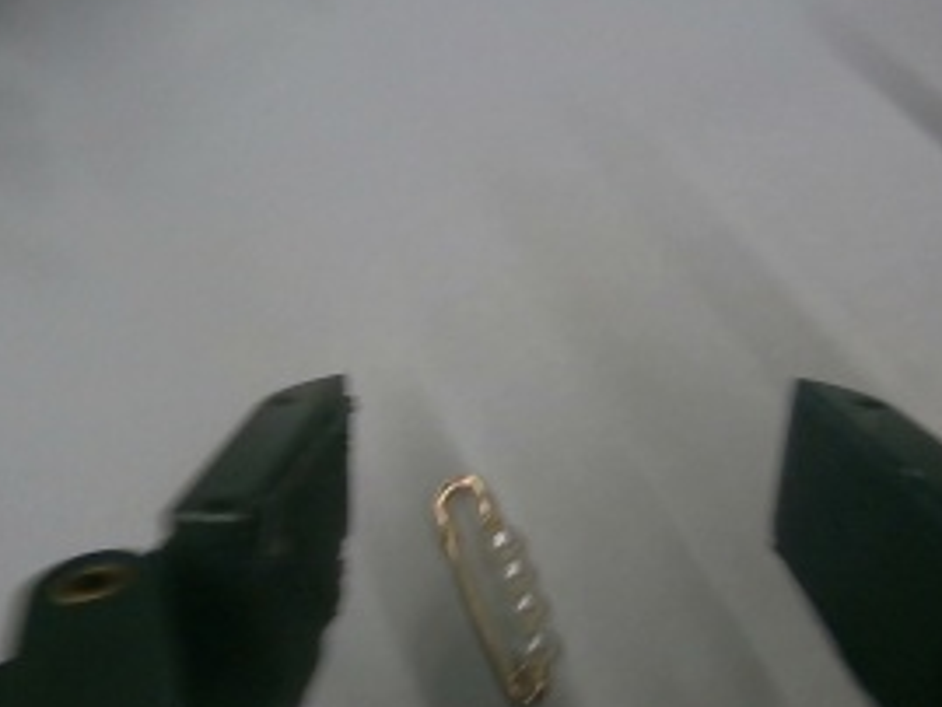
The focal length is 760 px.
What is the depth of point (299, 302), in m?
0.158
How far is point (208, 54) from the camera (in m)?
0.204
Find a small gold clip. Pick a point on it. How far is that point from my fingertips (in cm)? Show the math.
Where the fingertips would meet: at (549, 436), depth ~ 11.2 cm
Small gold clip: at (499, 586), depth ~ 12.5 cm
Forward = object depth - fingertip depth = 12.5 - 11.2 = 1.3 cm
Right of the fingertips ~ -0.7 cm
Down from the fingertips ~ 2.5 cm
Total distance = sqrt(forward**2 + right**2 + down**2) = sqrt(1.3**2 + (-0.7)**2 + 2.5**2) = 2.9 cm
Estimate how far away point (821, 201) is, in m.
0.162
